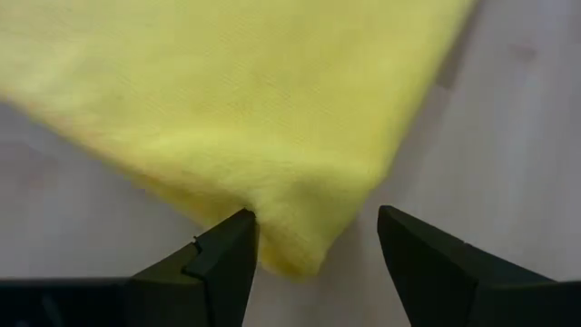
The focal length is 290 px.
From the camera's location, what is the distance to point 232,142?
11.3 centimetres

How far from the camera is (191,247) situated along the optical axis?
72 mm

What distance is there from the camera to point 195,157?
0.105m

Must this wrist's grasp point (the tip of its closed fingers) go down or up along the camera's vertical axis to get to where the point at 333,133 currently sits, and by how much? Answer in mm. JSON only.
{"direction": "up", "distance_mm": 33}

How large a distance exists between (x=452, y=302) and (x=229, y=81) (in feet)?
0.355

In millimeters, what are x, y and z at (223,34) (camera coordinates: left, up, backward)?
(30, 57, -127)

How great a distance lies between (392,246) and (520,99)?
0.120 meters

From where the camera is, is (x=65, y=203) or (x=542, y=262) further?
(x=542, y=262)

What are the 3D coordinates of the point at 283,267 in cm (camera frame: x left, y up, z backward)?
(0.3, -3.8, -11.1)

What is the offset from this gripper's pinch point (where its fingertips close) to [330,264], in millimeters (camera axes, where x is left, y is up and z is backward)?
(-6, -22, -12)

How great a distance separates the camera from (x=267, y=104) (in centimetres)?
12.4

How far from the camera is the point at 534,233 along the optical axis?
0.138 m

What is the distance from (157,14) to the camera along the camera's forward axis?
124mm

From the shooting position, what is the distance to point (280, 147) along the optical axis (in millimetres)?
117

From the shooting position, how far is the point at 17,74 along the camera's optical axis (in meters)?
0.107

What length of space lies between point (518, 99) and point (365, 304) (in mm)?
130

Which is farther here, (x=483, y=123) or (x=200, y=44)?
(x=483, y=123)

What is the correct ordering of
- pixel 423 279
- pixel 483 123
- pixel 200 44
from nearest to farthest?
pixel 423 279 → pixel 200 44 → pixel 483 123

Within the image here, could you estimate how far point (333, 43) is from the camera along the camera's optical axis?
0.136 metres

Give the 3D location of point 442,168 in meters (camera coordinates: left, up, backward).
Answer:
(-0.070, -0.001, -0.137)

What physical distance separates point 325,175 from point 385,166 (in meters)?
0.034

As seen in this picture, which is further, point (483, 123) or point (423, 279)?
point (483, 123)

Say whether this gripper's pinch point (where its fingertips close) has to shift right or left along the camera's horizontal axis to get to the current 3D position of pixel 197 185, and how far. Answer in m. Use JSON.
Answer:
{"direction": "left", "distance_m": 0.044}

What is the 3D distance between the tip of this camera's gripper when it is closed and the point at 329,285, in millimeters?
32

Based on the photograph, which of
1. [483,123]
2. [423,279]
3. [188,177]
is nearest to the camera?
[423,279]

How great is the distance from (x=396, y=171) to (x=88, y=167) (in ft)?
0.422
